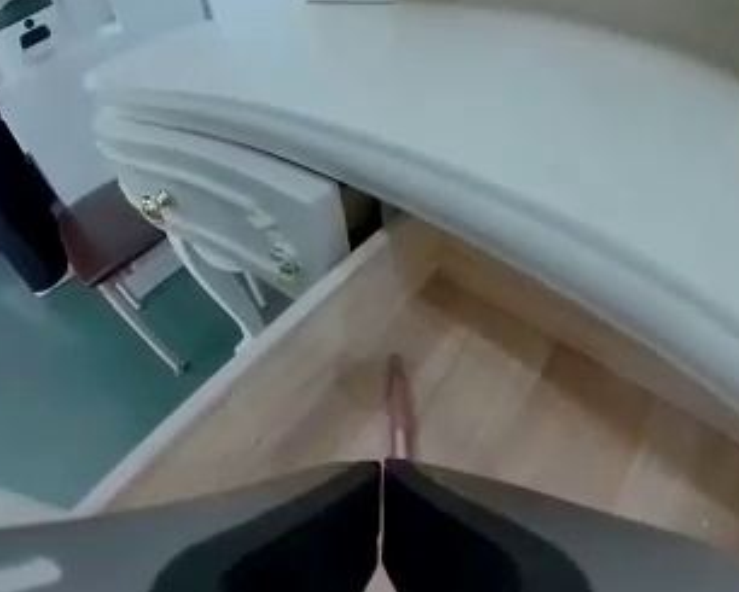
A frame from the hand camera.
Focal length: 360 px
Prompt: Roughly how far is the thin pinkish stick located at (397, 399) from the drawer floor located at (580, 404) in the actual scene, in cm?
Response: It comes to 12.2cm.

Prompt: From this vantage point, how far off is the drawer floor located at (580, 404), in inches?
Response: It's about 8.4in away.

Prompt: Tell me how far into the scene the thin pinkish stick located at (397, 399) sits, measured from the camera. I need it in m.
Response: Maybe 0.227m.

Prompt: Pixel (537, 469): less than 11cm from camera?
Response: no

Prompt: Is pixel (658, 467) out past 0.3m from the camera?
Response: no

